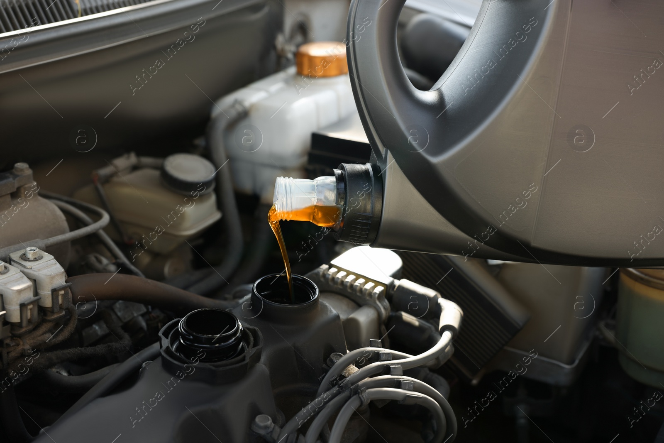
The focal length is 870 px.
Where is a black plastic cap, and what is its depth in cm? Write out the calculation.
Position in the image: (360, 203)
Edges: (358, 243), (362, 163)
Size in the image = sqrt((362 - 358)**2 + (243 - 163)**2) = 80 px
Actual size ~ 5.3 cm
Distance = focal length * actual size / size in the image = 870 * 5.3 / 80 = 57.6 cm
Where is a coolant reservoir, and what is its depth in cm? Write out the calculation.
Position in the image: (285, 116)
Edges: (234, 181), (344, 44)
Size in the image = sqrt((344 - 234)**2 + (181 - 44)**2) = 176 px
Actual size ~ 18.5 cm
Distance = focal length * actual size / size in the image = 870 * 18.5 / 176 = 91.4 cm
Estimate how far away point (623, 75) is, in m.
0.56
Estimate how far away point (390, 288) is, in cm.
71.2
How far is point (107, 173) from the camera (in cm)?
84.3
